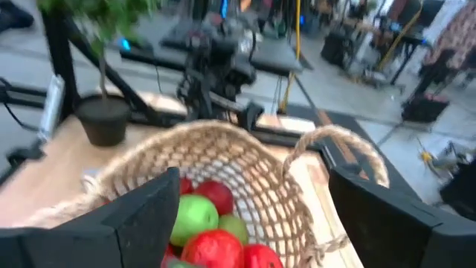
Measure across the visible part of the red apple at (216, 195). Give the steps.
True span ≈ 7.0 cm
Endpoints: (202, 182), (232, 209)
Apparent span = √((232 - 202)² + (209 - 182)²) = 40 px
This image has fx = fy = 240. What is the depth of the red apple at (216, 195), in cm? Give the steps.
Distance from the camera = focal length · true span / apparent span = 240 · 7.0 / 40 = 42.0 cm
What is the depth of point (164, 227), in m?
0.085
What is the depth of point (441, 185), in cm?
221.6
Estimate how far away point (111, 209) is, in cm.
6.6
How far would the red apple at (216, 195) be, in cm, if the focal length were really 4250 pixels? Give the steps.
Distance from the camera = focal length · true span / apparent span = 4250 · 7.0 / 40 = 743.8 cm
